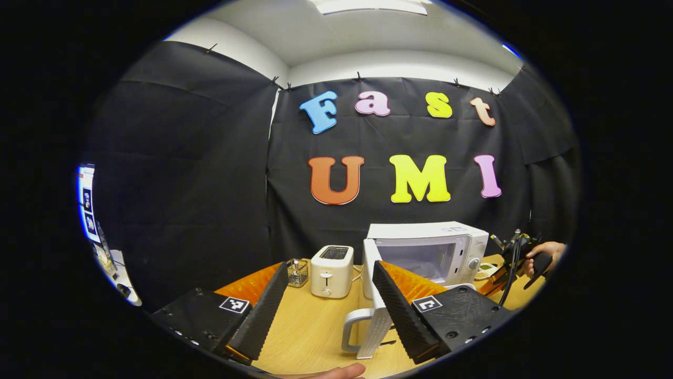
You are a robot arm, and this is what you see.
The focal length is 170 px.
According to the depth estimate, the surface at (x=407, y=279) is 4 inches from the camera.
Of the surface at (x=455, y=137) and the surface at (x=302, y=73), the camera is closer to the surface at (x=455, y=137).
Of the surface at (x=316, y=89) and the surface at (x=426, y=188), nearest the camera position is the surface at (x=426, y=188).
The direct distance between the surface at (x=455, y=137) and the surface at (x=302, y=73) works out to 62 inches.
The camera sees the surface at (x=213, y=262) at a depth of 24 inches.
